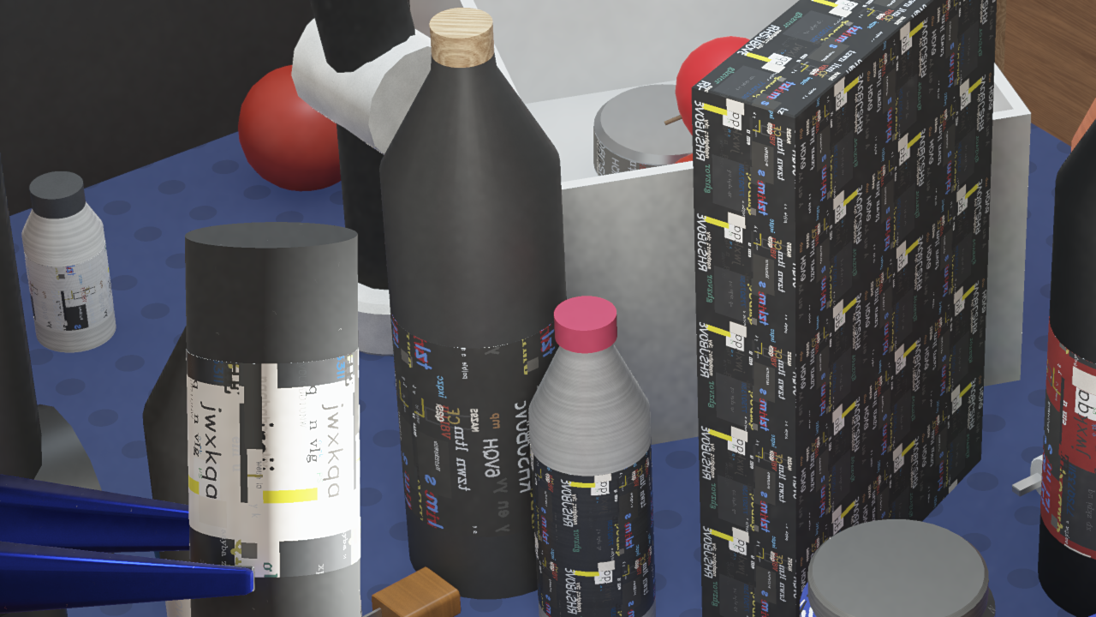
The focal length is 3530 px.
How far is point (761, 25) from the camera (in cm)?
222.6
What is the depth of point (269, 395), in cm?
120.7
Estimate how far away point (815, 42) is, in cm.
163.9
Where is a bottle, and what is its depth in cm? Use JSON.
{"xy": [592, 473], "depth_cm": 170.0}
